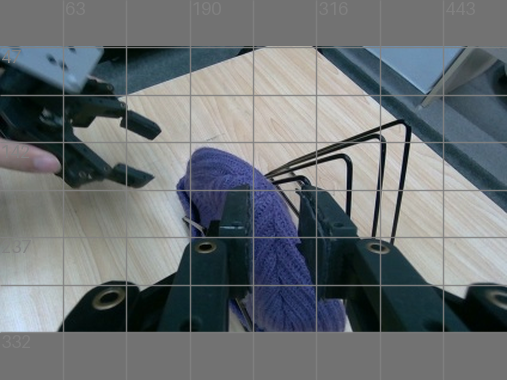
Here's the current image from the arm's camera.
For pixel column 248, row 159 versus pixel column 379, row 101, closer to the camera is pixel column 248, row 159.
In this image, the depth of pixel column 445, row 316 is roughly 4.9 cm.
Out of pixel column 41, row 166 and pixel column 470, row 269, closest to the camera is pixel column 41, row 166.
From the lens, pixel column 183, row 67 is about 139.7 cm away.
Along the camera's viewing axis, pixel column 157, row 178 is 35.0 cm out.
